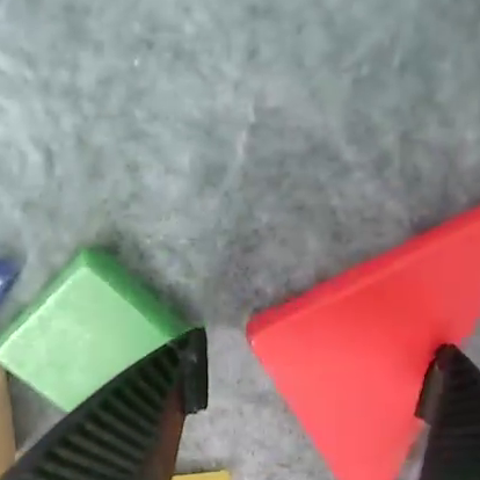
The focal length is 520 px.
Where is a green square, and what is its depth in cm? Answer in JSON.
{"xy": [95, 320], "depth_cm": 11.8}
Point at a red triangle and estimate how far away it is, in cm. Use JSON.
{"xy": [346, 350], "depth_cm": 11.5}
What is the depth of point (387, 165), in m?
0.11
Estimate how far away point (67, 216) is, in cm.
11.8
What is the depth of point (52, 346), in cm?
12.0
